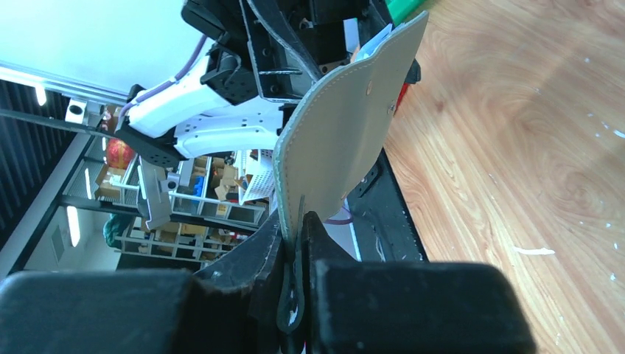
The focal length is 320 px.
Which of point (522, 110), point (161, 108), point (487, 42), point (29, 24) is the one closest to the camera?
point (522, 110)

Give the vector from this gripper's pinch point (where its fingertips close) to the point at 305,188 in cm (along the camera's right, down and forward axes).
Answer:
(0.4, -1.3, -2.1)

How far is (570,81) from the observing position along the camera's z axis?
0.263 m

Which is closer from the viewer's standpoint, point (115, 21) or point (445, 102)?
point (445, 102)

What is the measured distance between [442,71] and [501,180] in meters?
0.181

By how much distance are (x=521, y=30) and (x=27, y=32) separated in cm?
90.6

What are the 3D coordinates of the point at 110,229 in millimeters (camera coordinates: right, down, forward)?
(-3093, 846, 4873)

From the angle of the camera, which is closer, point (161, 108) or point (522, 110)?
point (522, 110)

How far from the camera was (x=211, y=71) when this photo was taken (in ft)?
1.292

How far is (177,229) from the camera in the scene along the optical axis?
5.045 meters

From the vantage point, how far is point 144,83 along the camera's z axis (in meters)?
0.784

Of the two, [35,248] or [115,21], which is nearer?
[115,21]

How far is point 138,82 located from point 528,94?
0.811 metres

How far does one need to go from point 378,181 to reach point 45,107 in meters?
4.566

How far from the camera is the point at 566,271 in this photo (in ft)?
0.779

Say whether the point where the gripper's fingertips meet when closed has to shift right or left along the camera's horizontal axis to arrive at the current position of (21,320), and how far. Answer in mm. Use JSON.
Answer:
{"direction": "left", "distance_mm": 22}

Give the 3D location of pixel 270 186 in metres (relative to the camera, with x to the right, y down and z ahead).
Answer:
(-0.131, 0.039, 1.064)

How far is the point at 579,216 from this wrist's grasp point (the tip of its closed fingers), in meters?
0.228

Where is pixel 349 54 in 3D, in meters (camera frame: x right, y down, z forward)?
(0.041, -0.124, 0.323)

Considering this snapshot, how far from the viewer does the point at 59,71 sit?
74.3 cm

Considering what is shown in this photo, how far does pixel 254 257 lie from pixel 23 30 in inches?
35.19

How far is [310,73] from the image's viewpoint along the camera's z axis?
0.729 ft

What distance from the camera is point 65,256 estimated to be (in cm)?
422.2

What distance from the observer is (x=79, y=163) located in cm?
419.9

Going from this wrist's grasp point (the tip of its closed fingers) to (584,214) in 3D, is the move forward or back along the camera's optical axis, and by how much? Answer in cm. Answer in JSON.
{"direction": "forward", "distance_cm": 8.5}

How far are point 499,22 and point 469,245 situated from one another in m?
0.244

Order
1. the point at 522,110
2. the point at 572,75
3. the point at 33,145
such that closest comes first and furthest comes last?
the point at 572,75
the point at 522,110
the point at 33,145
